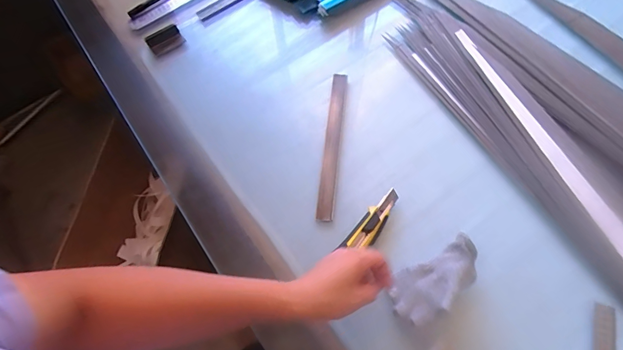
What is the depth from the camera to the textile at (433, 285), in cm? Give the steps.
Opposite edges: (393, 307), (477, 254)
True size across the line of sight ≈ 13.8 cm
Apparent size = √((477 − 393)² + (307 − 254)²) = 99 px
Focal length ≈ 380 px
Depth = focal length × true size / apparent size = 380 × 13.8 / 99 = 53.0 cm
